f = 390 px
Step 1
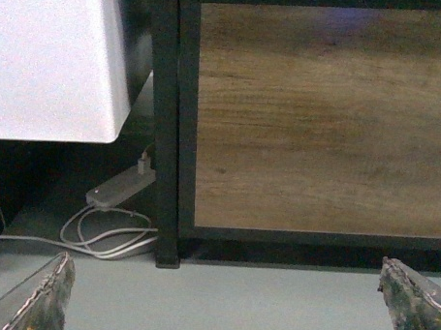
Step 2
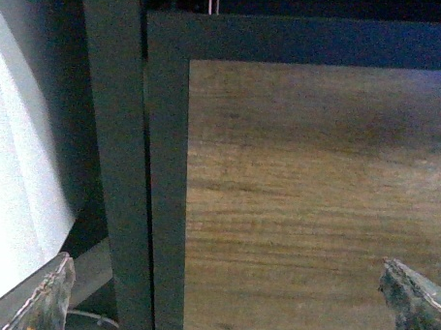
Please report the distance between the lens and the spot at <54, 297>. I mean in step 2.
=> 0.084 m
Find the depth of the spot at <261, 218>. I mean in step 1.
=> 0.762 m
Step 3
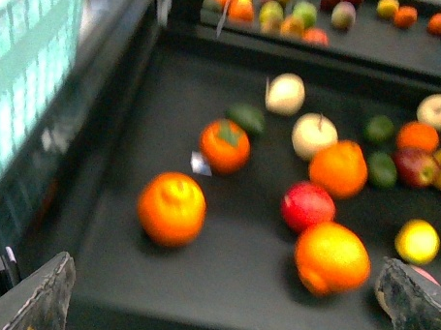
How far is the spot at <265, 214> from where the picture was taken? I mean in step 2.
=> 0.309 m
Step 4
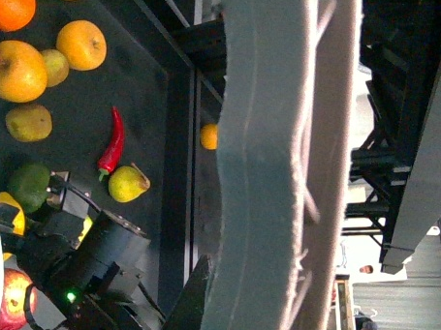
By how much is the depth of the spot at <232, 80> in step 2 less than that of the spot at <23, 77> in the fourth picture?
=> 0.251 m
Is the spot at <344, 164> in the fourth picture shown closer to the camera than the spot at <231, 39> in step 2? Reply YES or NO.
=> YES
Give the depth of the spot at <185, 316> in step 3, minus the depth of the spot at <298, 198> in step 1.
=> -0.275 m
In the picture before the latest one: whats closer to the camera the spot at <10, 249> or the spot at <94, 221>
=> The spot at <10, 249>
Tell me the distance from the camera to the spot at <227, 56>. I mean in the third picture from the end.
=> 0.238 m
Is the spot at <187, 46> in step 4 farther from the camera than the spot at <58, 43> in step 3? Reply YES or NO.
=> YES
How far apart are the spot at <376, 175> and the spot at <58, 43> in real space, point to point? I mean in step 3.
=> 0.593 m
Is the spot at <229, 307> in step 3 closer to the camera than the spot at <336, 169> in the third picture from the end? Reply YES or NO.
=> NO
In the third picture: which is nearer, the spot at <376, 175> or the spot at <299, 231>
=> The spot at <299, 231>
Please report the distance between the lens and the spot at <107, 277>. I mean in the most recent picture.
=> 0.350 m
